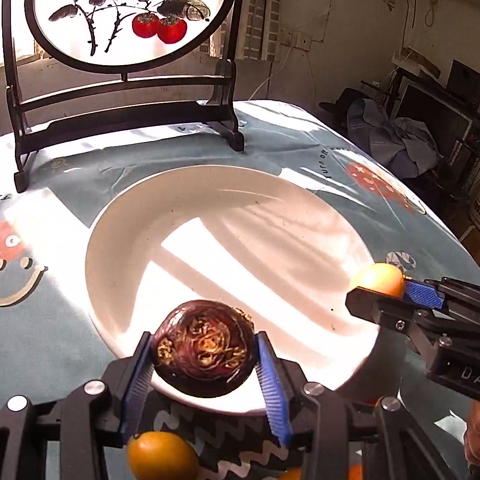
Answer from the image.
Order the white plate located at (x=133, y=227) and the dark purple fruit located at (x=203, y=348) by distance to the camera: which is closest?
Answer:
dark purple fruit
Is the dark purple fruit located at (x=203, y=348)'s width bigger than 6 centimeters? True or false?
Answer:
False
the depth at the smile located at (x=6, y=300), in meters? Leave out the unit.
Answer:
0.192
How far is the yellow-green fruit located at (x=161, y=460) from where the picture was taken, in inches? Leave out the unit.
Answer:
4.4
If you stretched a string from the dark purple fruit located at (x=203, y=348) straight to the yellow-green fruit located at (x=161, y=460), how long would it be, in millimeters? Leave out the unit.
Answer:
73
